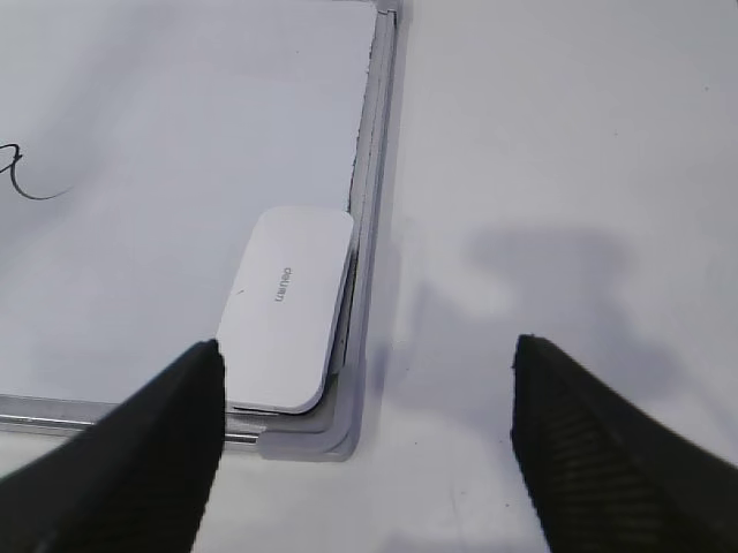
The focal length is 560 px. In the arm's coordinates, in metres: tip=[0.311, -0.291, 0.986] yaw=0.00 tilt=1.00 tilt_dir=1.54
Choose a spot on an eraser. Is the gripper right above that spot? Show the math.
Eraser: at (285, 307)
Where the gripper would land: (346, 516)
Gap right in the image ~ -0.034 m
Gap up in the image ~ 0.100 m
Image right, in the arm's axes = (cos(yaw), sin(yaw)) = (cos(0.00), sin(0.00)) = (1.000, 0.000)
Image up, in the arm's axes = (-sin(yaw), cos(yaw)) = (0.000, 1.000)
Move = gap right * image right + gap up * image up = -0.034 * (1.000, 0.000) + 0.100 * (0.000, 1.000) = (-0.034, 0.100) m
New position = tip + move = (0.311, -0.291) + (-0.034, 0.100) = (0.277, -0.191) m
Distance to move = sqrt((-0.034)**2 + 0.100**2) = 0.106 m
Lined up (within 0.02 m)? 0.106 >= 0.02, so no
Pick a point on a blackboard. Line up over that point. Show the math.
Blackboard: at (172, 150)
Where the gripper would land: (346, 516)
Gap right in the image ~ -0.133 m
Gap up in the image ~ 0.262 m
Image right, in the arm's axes = (cos(yaw), sin(yaw)) = (cos(0.00), sin(0.00)) = (1.000, 0.000)
Image up, in the arm's axes = (-sin(yaw), cos(yaw)) = (0.000, 1.000)
Move = gap right * image right + gap up * image up = -0.133 * (1.000, 0.000) + 0.262 * (0.000, 1.000) = (-0.133, 0.262) m
New position = tip + move = (0.311, -0.291) + (-0.133, 0.262) = (0.178, -0.029) m
Distance to move = sqrt((-0.133)**2 + 0.262**2) = 0.294 m
Lined up before moving (within 0.02 m)? 0.294 >= 0.02, so no
